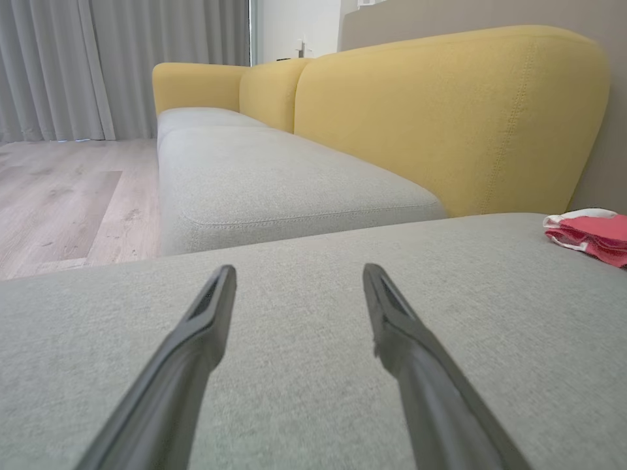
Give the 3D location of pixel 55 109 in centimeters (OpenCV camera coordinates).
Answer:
(-230.0, -112.7, 270.7)

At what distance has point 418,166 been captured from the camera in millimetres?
818

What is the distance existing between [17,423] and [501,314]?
0.299 m

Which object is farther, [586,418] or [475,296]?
[475,296]

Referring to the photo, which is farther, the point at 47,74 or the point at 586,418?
the point at 47,74

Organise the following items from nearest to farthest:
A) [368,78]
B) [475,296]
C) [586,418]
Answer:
[586,418] < [475,296] < [368,78]

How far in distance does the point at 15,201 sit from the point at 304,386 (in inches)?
74.16

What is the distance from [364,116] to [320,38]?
1152 mm

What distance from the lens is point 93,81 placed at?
274.0 centimetres

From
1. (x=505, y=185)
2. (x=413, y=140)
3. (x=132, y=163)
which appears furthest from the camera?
(x=132, y=163)

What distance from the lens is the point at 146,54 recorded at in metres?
2.891

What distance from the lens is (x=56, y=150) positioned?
7.950 feet

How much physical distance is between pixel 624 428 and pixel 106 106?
11.867ft

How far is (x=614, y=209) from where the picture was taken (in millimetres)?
729

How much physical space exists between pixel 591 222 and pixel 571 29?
0.681m

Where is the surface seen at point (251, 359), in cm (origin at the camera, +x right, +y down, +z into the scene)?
(-3.6, 7.2, 18.1)

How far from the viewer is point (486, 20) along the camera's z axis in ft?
3.168

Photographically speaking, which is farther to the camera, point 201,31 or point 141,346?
point 201,31

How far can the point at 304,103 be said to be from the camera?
1.445m

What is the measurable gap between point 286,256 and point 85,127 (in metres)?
3.434

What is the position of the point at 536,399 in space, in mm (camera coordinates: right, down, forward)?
(122, 90, 172)

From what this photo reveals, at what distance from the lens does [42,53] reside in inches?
100.18

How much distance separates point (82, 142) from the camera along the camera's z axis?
2.792 metres
